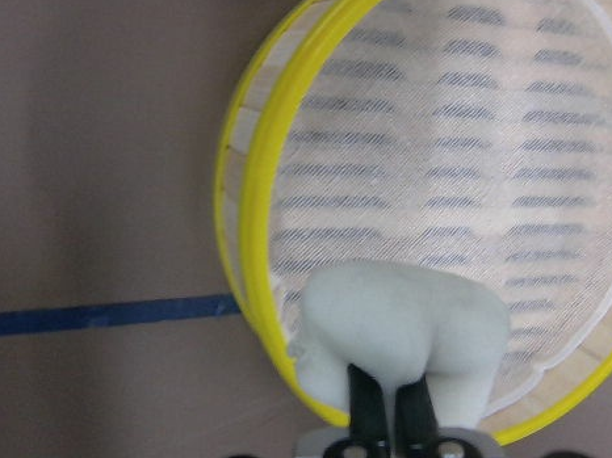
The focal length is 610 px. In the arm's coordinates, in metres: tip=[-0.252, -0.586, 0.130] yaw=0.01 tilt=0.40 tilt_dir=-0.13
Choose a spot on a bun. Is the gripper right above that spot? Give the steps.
Bun: pixel (399, 337)
Spot straight below the gripper: (270, 286)
Error right in the image ≈ -0.002 m
Error up in the image ≈ 0.024 m (measured in the arm's xy plane; from this camera angle, the point appears below the landing spot)
Image right, in the arm's axes = (cos(yaw), sin(yaw)) = (cos(0.01), sin(0.01)) = (1.000, 0.010)
Image up, in the arm's axes = (-sin(yaw), cos(yaw)) = (-0.010, 1.000)
Move = error right * image right + error up * image up = -0.002 * (1.000, 0.010) + 0.024 * (-0.010, 1.000) = (-0.002, 0.024) m
Goal = tip + move = (-0.252, -0.586) + (-0.002, 0.024) = (-0.254, -0.562) m
Length of the move = sqrt((-0.002)^2 + 0.024^2) = 0.024 m
Lined up (within 0.02 m)? 0.024 >= 0.02, so no
